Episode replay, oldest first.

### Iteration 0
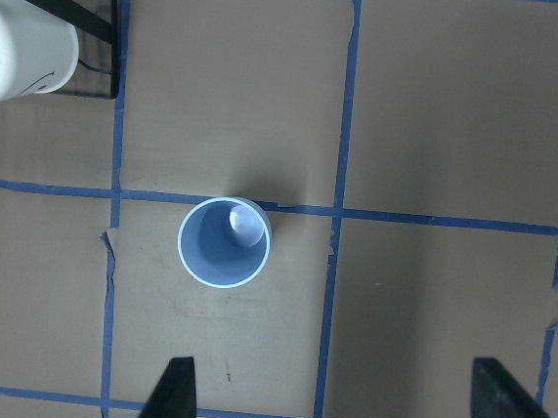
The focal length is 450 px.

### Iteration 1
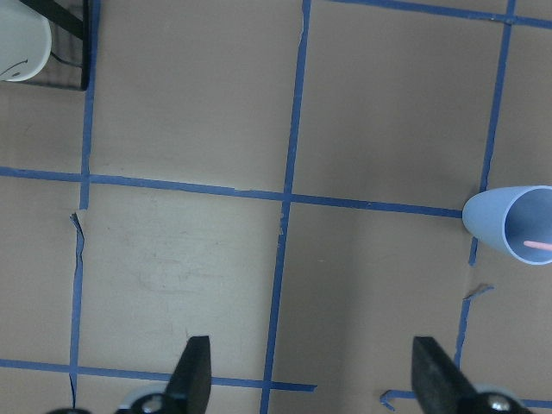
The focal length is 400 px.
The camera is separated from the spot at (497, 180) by 49.2 centimetres.
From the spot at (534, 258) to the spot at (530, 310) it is 14.2 centimetres.
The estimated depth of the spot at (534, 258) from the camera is 40.8 centimetres.
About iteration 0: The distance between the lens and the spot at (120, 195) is 49.5 centimetres.
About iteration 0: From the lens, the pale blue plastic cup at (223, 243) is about 47.9 centimetres away.
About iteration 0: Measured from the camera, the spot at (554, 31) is 44.9 centimetres away.
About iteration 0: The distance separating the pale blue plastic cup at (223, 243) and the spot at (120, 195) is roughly 12.4 centimetres.
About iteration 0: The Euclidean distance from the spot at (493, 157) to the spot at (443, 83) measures 9.4 centimetres.
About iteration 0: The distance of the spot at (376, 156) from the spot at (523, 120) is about 15.5 centimetres.
